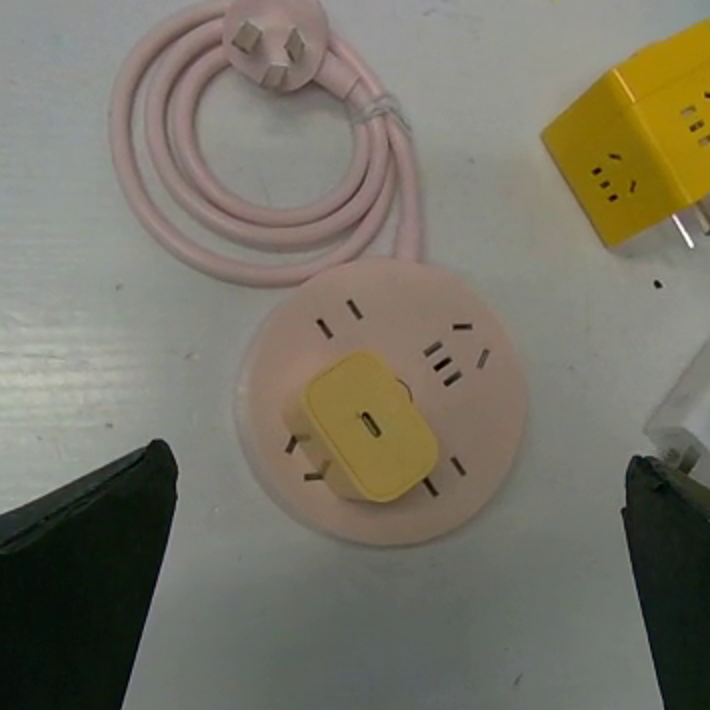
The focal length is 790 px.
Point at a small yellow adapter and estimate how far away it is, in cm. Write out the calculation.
Location: (355, 421)
Endpoints: (322, 373), (405, 493)
Size in the image = sqrt((405 - 322)**2 + (493 - 373)**2) = 146 px
True size ~ 4.2 cm
Depth = focal length * true size / size in the image = 790 * 4.2 / 146 = 22.7 cm
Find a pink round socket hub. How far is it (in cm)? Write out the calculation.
Location: (413, 313)
Endpoints: (249, 356), (518, 445)
Size in the image = sqrt((518 - 249)**2 + (445 - 356)**2) = 283 px
True size ~ 10.0 cm
Depth = focal length * true size / size in the image = 790 * 10.0 / 283 = 27.9 cm
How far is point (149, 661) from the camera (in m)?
0.26
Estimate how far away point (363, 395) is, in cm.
22.5
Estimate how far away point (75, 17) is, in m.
0.28
